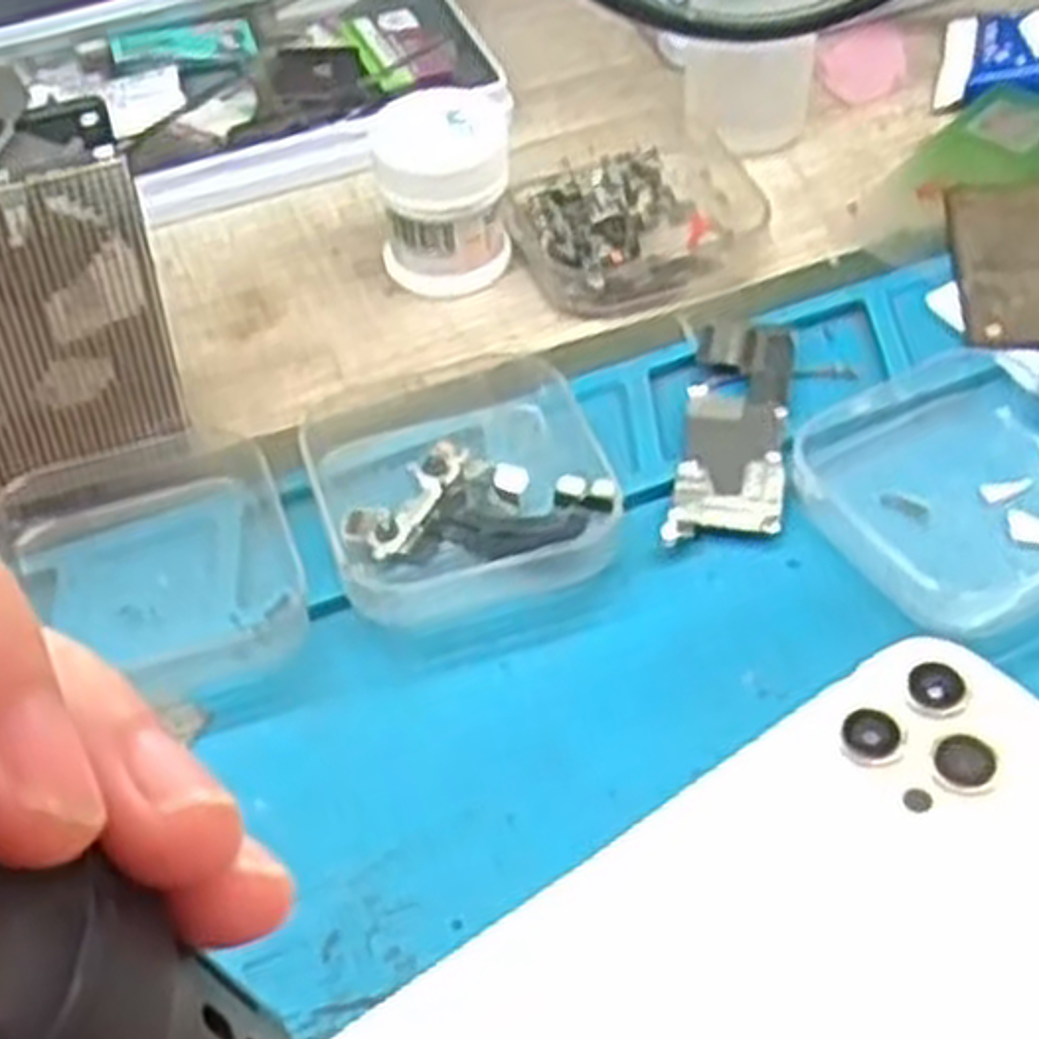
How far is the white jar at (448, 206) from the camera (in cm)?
41.0
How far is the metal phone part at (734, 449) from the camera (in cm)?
36.0
